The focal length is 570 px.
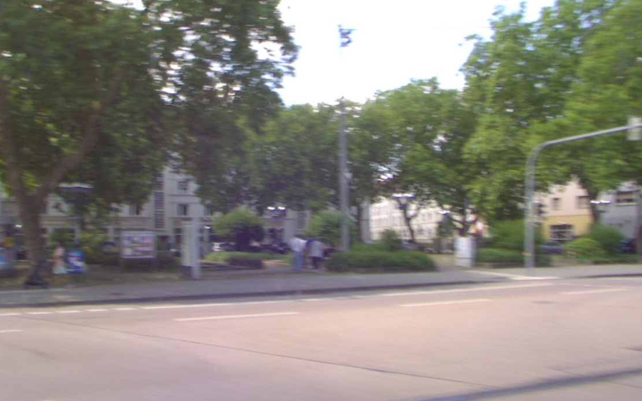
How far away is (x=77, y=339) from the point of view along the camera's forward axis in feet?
28.1

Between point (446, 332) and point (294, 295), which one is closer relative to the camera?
point (446, 332)

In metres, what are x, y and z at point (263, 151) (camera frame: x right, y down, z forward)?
(-5.22, -4.29, 51.46)

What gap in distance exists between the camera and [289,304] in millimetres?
14889

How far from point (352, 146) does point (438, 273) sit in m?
33.5

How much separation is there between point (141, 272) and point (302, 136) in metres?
38.9

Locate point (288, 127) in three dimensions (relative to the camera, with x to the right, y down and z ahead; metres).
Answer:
(-3.54, -7.37, 60.63)

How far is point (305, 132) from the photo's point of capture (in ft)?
193

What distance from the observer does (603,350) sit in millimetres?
7923

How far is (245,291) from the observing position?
1802 cm

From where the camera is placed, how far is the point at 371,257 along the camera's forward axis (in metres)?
26.7

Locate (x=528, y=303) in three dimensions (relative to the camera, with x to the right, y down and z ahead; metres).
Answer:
(5.21, 2.52, 15.00)

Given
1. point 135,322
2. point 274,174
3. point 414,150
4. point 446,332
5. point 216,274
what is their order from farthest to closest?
1. point 414,150
2. point 274,174
3. point 216,274
4. point 135,322
5. point 446,332

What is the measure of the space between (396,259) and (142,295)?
14068mm

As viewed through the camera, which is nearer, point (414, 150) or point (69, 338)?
point (69, 338)

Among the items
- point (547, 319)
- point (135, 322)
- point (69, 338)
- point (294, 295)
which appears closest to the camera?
point (69, 338)

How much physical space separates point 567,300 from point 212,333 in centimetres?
1005

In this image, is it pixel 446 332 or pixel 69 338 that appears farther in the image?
pixel 446 332

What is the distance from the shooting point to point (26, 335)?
28.9 ft

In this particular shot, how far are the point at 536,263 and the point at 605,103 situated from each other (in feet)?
58.2

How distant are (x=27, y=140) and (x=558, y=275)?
90.0ft

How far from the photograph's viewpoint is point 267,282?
67.5ft

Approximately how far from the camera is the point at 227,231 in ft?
136
